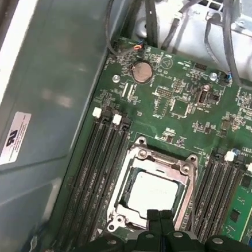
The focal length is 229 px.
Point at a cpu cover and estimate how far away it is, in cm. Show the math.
Pixel: (164, 158)
Edges: (117, 181), (188, 205)
Span in the image = sqrt((188 - 117)**2 + (205 - 181)**2) = 75 px
Real span ~ 7.7 cm
Depth = focal length * real span / span in the image = 229 * 7.7 / 75 = 23.5 cm
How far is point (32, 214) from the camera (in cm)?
19.8
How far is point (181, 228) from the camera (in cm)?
23.3
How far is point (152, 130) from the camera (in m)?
0.235
